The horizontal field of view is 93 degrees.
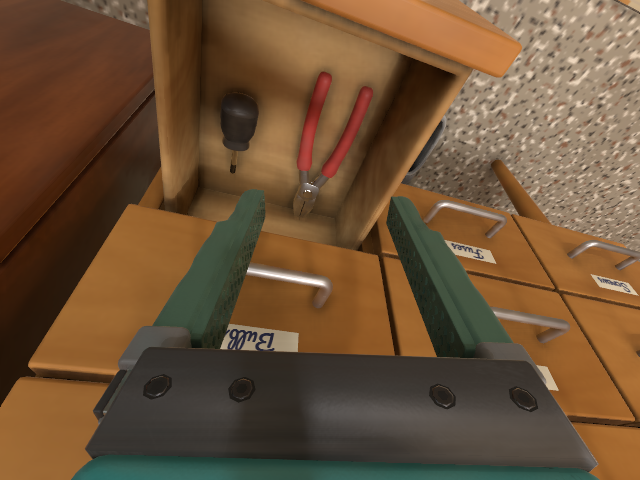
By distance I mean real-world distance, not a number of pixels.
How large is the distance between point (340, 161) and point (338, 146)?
0.057ft

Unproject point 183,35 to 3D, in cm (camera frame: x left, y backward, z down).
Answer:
(9.5, -21.1, -14.3)

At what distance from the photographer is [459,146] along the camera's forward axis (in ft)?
2.289

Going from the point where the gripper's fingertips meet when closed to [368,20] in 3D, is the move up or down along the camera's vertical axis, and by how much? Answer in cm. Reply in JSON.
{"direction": "up", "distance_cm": 9.7}

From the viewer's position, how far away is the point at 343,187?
37.3 cm

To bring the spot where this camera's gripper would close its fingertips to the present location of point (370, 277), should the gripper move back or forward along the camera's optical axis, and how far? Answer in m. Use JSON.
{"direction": "forward", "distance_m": 0.108}

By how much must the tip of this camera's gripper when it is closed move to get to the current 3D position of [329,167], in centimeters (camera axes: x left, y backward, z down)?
(-0.7, -16.6, -6.2)

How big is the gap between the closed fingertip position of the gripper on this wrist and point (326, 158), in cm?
19.0

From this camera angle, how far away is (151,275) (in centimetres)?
21.2

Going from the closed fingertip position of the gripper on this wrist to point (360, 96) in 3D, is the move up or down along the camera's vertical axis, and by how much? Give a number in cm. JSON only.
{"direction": "up", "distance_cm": 11.5}

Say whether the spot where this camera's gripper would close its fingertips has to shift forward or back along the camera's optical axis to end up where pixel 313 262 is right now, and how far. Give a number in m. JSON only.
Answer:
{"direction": "forward", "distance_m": 0.098}

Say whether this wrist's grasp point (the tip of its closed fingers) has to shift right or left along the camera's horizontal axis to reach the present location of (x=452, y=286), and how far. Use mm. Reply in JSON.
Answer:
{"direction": "right", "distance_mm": 39}

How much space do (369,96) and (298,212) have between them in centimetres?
16.2

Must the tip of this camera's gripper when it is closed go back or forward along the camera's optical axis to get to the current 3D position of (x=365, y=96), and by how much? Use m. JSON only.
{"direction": "forward", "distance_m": 0.111}

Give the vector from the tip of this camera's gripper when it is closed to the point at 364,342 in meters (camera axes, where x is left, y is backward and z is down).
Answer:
(-0.030, -0.063, 0.097)

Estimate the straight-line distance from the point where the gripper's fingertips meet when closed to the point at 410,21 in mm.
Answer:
107

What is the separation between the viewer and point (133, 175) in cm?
36.3

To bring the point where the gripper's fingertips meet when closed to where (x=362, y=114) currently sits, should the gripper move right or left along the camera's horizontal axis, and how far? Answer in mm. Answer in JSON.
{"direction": "right", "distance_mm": 37}

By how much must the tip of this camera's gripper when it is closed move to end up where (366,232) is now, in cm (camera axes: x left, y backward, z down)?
(-4.3, -13.5, 1.1)
